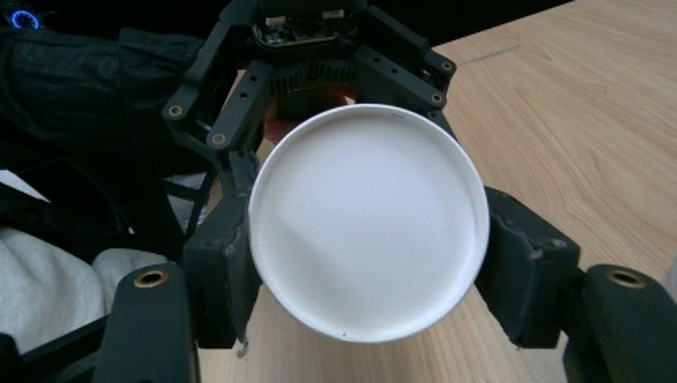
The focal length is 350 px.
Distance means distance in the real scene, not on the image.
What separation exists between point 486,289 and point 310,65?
0.417 ft

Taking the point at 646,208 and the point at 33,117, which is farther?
the point at 33,117

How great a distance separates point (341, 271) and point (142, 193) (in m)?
0.44

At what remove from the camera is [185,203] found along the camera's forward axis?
1.39 meters

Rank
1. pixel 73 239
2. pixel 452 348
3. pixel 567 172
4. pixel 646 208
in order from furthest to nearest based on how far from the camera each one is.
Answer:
pixel 73 239 > pixel 567 172 > pixel 646 208 > pixel 452 348

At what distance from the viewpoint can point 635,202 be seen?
0.780ft

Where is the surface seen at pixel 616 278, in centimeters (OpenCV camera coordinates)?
(5.1, 1.6, 6.4)

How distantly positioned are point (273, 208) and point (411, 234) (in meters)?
0.03

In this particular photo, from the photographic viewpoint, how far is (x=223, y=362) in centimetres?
24.0

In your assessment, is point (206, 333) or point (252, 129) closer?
point (206, 333)

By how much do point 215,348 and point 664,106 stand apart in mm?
382

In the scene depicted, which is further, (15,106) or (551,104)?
(551,104)

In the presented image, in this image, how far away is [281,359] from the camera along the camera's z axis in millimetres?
230

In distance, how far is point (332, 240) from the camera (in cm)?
8.3

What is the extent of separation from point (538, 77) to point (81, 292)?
487 mm

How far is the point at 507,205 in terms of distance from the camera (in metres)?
0.09

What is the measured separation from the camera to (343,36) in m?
0.16

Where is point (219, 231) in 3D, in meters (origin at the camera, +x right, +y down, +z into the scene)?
(-0.025, 0.008, 0.074)

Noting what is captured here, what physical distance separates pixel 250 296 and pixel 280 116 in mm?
142

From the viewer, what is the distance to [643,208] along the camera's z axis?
0.23 metres

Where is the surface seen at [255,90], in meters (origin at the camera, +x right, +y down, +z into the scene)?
(-0.036, -0.044, 0.152)

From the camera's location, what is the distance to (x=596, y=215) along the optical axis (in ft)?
0.78

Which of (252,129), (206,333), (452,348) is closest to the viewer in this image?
(206,333)
